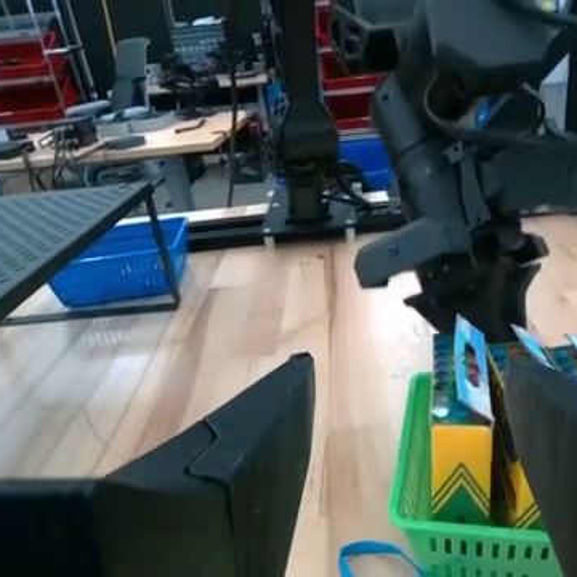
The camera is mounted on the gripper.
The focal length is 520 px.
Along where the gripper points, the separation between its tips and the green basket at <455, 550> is 81 mm.
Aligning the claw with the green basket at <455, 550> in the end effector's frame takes 30 mm to the right and 132 mm down.
